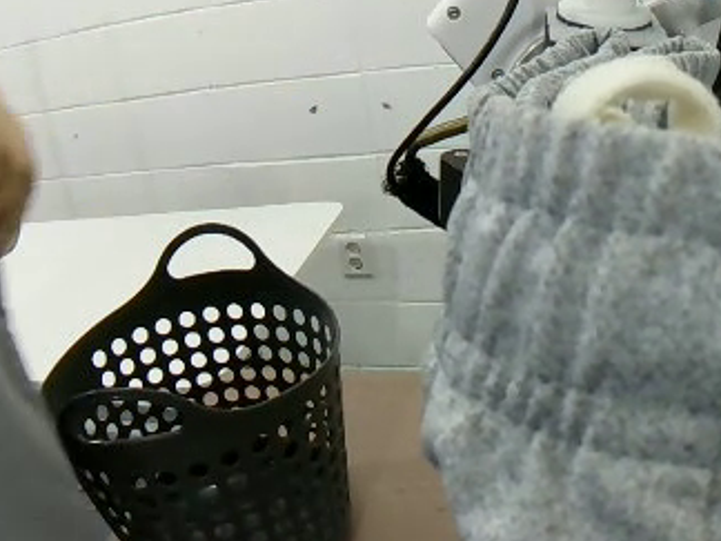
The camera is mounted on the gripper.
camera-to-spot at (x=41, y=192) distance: 2.1 m
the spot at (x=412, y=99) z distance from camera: 1.7 m
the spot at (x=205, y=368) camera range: 0.7 m
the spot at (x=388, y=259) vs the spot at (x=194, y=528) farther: The spot at (x=388, y=259)
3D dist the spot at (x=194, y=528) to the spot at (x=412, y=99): 1.3 m
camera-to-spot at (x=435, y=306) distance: 1.9 m
